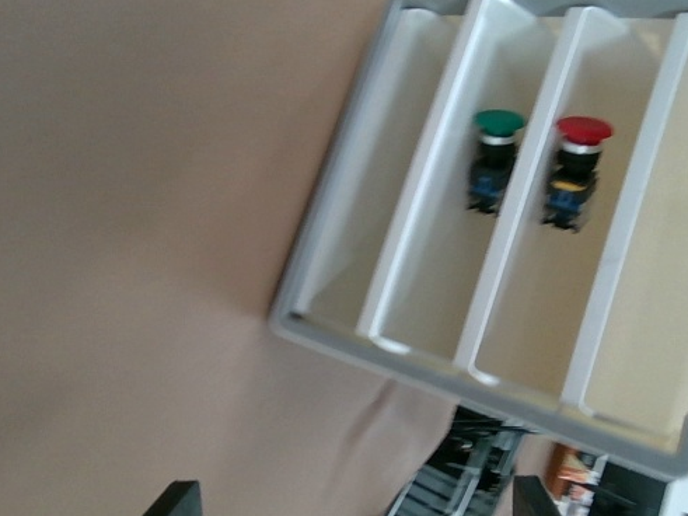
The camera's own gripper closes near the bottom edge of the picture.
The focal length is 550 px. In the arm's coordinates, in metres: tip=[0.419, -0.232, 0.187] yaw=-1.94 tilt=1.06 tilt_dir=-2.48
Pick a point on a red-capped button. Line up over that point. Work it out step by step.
Red-capped button: at (580, 129)
Where the gripper would land: (25, 307)
Error right in the image ~ 0.294 m
Error up in the image ~ 0.035 m
Image right, in the arm's axes = (cos(yaw), sin(yaw)) = (cos(-1.94), sin(-1.94)) = (-0.361, -0.933)
Image up, in the arm's axes = (-sin(yaw), cos(yaw)) = (0.933, -0.361)
Move = error right * image right + error up * image up = 0.294 * (-0.361, -0.933) + 0.035 * (0.933, -0.361) = (-0.073, -0.287) m
New position = tip + move = (0.419, -0.232) + (-0.073, -0.287) = (0.346, -0.519) m
Distance to move = sqrt((-0.073)**2 + (-0.287)**2) = 0.296 m
Lined up to begin with (within 0.02 m)? 0.296 >= 0.02, so no
